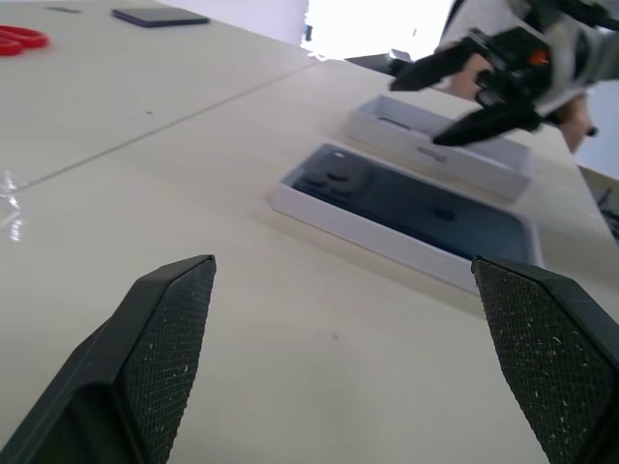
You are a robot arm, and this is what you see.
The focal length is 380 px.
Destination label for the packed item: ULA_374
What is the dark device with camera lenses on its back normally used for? It is normally used for making calls, sending messages and taking photos.
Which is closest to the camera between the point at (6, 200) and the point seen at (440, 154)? The point at (6, 200).
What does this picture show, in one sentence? It shows a robot workspace with a phone in an open white box on a light table, and grippers around it.
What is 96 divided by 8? It is 12.
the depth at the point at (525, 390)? 77 mm.
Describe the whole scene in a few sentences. A pale tabletop is seen from between two dark, textured gripper fingers. A dark phone lies in an open white box, with another white box piece behind it and a second robotic gripper reaching in from the upper right. Red-handled scissors or a similar red looped item and a dark flat object sit farther back on the left.
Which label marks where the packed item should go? The packed item should go to ULA_374.
